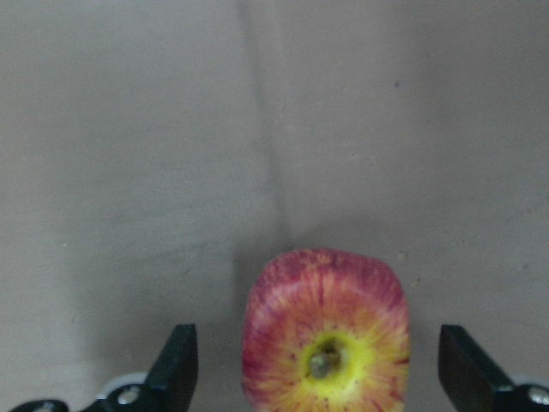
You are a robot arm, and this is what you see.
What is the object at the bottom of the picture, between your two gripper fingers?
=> It is an apple.
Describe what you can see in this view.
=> A red and yellow apple sits on a plain grey surface, with its stem end facing me. My two dark gripper fingers reach in from the bottom corners, one on each side of it. The rest of the surface is mostly bare, with a faint line and a few small specks.
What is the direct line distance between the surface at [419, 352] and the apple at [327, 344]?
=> The 3D distance between the surface at [419, 352] and the apple at [327, 344] comes to 3.2 inches.
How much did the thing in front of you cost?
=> I can't tell its price.
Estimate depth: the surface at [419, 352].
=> From where the picture was taken, the surface at [419, 352] is about 7.2 inches away.
